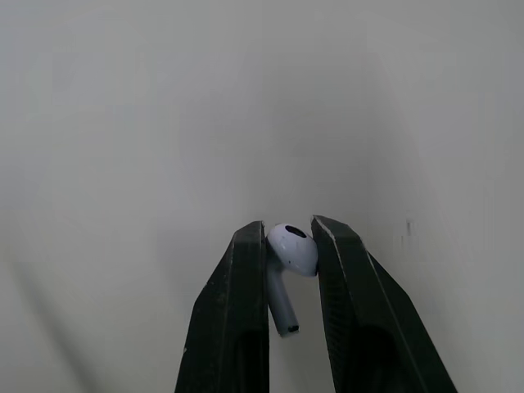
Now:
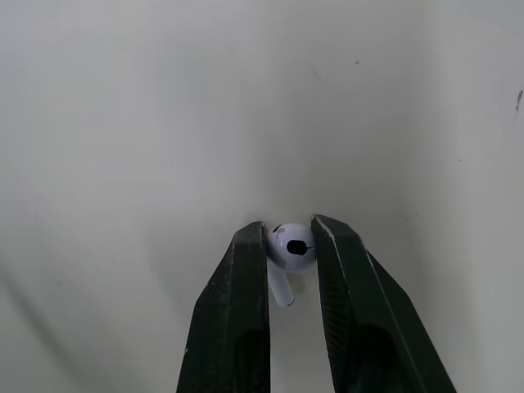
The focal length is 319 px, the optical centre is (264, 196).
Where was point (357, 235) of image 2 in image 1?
on the gripper
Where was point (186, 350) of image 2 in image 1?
on the gripper
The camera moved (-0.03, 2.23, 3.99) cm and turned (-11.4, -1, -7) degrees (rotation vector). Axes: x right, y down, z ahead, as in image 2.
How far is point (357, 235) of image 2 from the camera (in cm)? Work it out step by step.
Match in image 1: it moves with the camera, so can't triangulate
Depth ~ 8.0 cm
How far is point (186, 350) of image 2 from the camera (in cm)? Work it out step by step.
Match in image 1: it moves with the camera, so can't triangulate
Depth ~ 5.9 cm
